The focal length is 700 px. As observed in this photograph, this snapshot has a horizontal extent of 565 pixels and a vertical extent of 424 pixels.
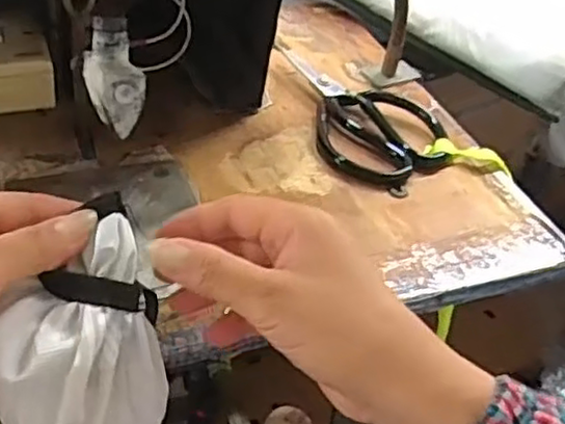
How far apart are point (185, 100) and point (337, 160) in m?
0.141

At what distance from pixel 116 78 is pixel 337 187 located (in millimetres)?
235

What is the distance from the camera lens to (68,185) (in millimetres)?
493

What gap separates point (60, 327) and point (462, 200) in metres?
0.345

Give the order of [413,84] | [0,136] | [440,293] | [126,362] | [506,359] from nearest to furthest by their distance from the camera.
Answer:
[126,362] → [440,293] → [0,136] → [413,84] → [506,359]

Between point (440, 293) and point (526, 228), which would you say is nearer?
point (440, 293)

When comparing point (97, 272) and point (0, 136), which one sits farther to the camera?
point (0, 136)

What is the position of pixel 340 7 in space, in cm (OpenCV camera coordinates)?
(6.0, -21.7, 75.9)

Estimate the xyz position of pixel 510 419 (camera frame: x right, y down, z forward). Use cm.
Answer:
(8.6, 7.8, 27.4)

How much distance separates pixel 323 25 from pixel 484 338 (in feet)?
3.184

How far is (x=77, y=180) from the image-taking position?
49.8 cm

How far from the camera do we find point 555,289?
154.4 centimetres

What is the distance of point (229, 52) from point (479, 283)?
301 mm

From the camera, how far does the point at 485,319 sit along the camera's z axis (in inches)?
59.30

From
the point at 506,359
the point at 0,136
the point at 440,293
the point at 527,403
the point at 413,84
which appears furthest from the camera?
the point at 506,359

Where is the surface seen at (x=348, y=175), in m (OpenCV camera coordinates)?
(0.050, -0.028, 0.549)

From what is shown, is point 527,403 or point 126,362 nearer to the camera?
point 527,403

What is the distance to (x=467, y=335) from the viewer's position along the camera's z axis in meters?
1.483

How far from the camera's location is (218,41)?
0.639 metres

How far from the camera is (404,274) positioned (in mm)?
475

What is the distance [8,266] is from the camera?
0.279 m

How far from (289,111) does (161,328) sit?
25.3 centimetres

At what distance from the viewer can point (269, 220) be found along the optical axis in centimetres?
32.6
